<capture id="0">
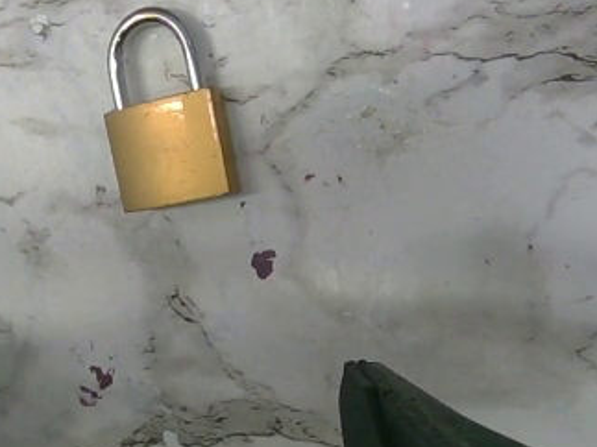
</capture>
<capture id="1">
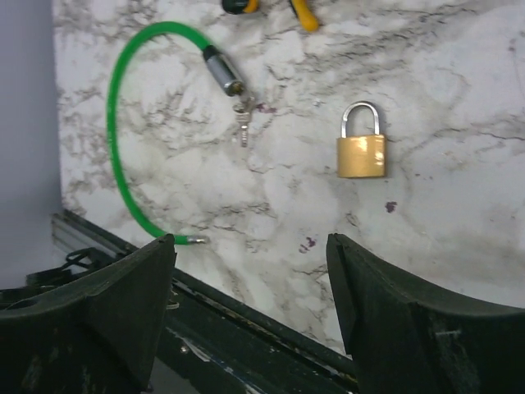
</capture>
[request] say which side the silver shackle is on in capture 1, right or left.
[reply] right
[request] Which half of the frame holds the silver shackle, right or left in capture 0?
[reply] left
